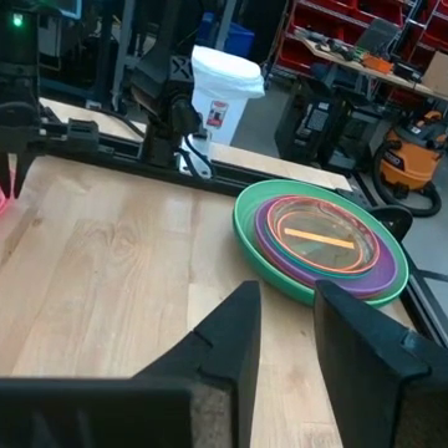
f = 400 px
[request] How far should you strafe to line up with the purple plate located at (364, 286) (inches)? Number only. Positive means left.
[reply] -5.2
[request] Measured only along the gripper's pointing direction, how far away from the fingertips is the purple plate (inches)? Number only.
[reply] 13.1
